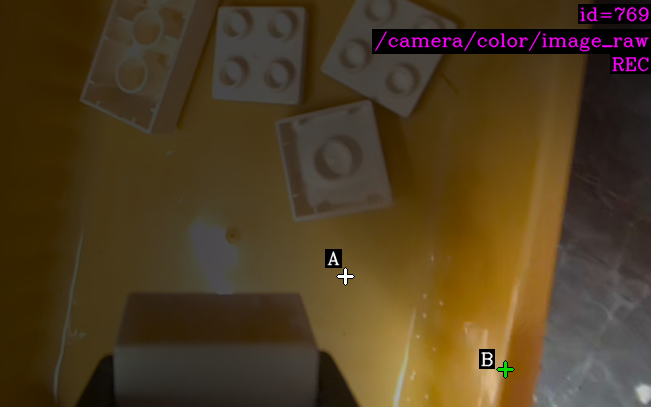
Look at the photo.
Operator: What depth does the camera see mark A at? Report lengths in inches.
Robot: 7.4 inches
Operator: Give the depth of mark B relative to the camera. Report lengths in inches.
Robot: 5.0 inches
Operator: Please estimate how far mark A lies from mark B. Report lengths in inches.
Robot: 2.7 inches
